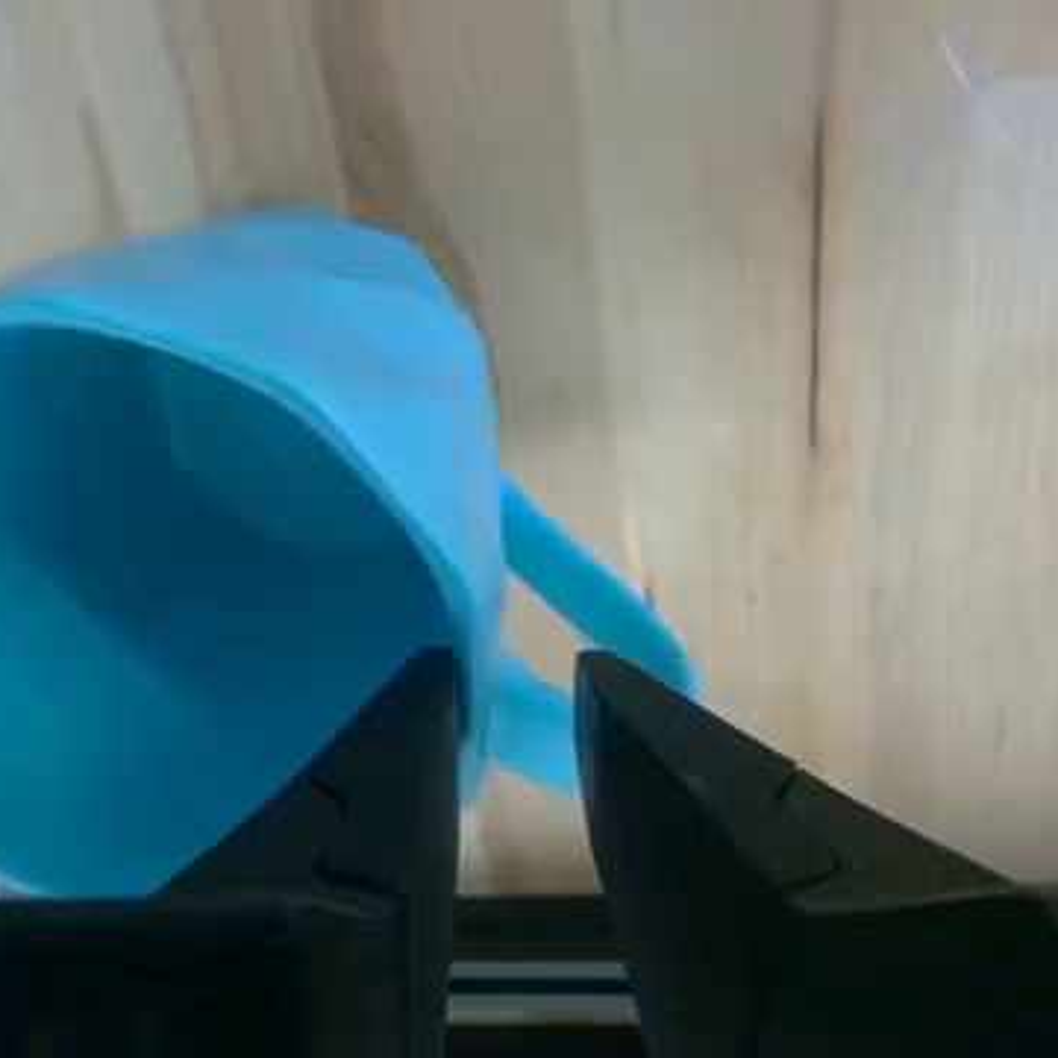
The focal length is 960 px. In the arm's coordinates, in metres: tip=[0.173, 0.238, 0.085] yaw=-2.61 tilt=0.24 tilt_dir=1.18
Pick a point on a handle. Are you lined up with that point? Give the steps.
Handle: at (580, 589)
Where the gripper would land: (594, 394)
Offset right in the picture ≈ 0.002 m
Offset up in the picture ≈ -0.019 m
Picture right, in the arm's axes = (cos(yaw), sin(yaw)) = (cos(-2.61), sin(-2.61)) = (-0.862, -0.507)
Picture up, in the arm's axes = (-sin(yaw), cos(yaw)) = (0.507, -0.862)
Move = offset right × picture right + offset up × picture up = 0.002 × (-0.862, -0.507) + (-0.019) × (0.507, -0.862) = (-0.011, 0.015) m
Goal = tip + move = (0.173, 0.238) + (-0.011, 0.015) = (0.162, 0.253) m
Distance to move = √((-0.011)² + 0.015²) = 0.019 m
Lined up (within 0.02 m)? 0.019 < 0.02, so yes
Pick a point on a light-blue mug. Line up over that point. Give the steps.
Light-blue mug: at (145, 559)
Where the gripper would land: (594, 394)
Offset right in the picture ≈ -0.073 m
Offset up in the picture ≈ -0.017 m
Picture right, in the arm's axes = (cos(yaw), sin(yaw)) = (cos(-2.61), sin(-2.61)) = (-0.862, -0.507)
Picture up, in the arm's axes = (-sin(yaw), cos(yaw)) = (0.507, -0.862)
Move = offset right × picture right + offset up × picture up = -0.073 × (-0.862, -0.507) + (-0.017) × (0.507, -0.862) = (0.054, 0.052) m
Goal = tip + move = (0.173, 0.238) + (0.054, 0.052) = (0.227, 0.290) m
Distance to move = √(0.054² + 0.052²) = 0.075 m
Lined up before the move (within 0.02 m)? 0.075 ≥ 0.02, so no
